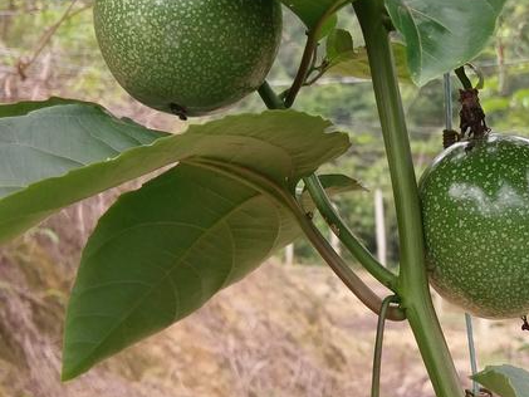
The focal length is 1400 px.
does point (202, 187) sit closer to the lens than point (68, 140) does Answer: No.
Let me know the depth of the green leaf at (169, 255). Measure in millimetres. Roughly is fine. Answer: 513
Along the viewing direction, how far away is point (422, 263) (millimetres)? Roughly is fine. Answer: 468
